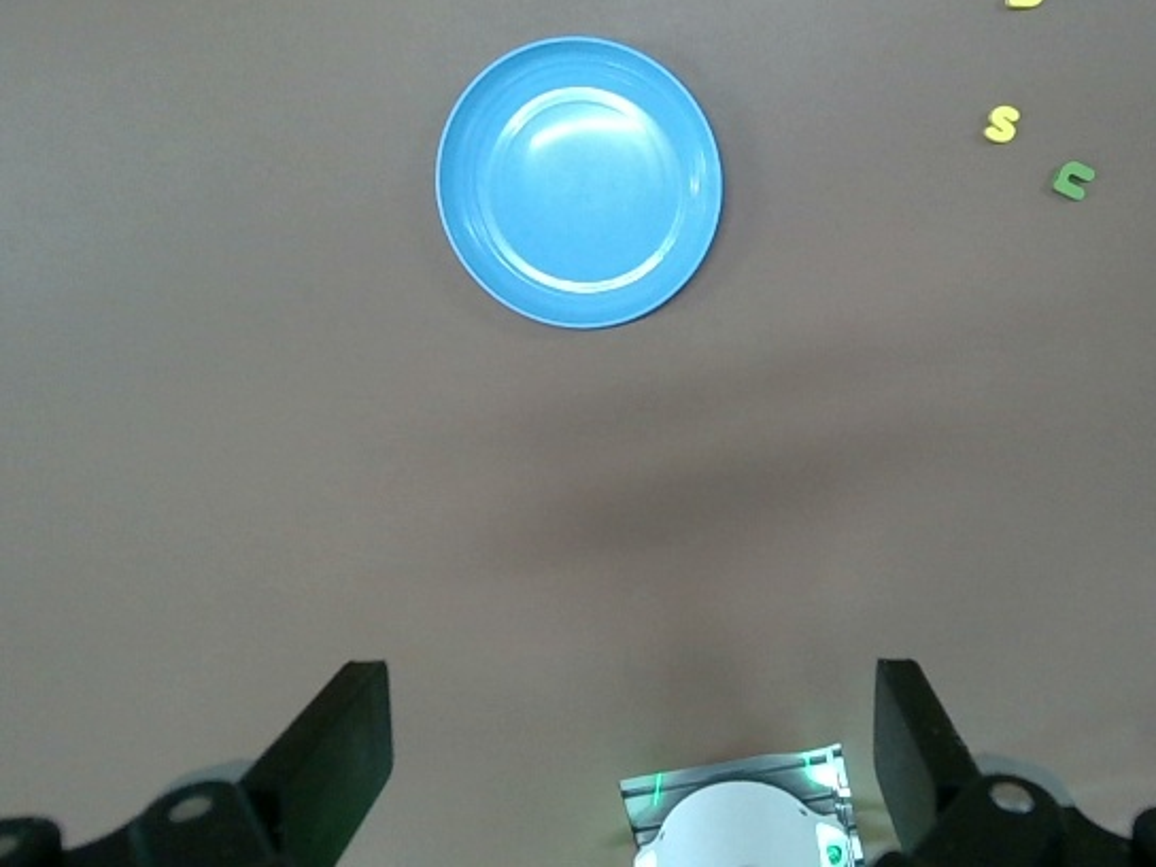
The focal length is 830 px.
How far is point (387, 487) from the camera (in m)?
0.644
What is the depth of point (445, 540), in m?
0.654
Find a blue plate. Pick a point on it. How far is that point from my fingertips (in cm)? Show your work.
Where the fingertips would meet: pixel (635, 677), depth: about 16.4 cm
Blue plate: pixel (579, 171), depth: about 58.3 cm
Forward = object depth - fingertip depth = 58.3 - 16.4 = 41.9 cm
Right of the fingertips: about -6.6 cm
Down from the fingertips: about -20.0 cm
Total distance = sqrt(forward^2 + right^2 + down^2) = sqrt(41.9^2 + (-6.6)^2 + (-20.0)^2) = 46.9 cm
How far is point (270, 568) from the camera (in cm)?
66.0
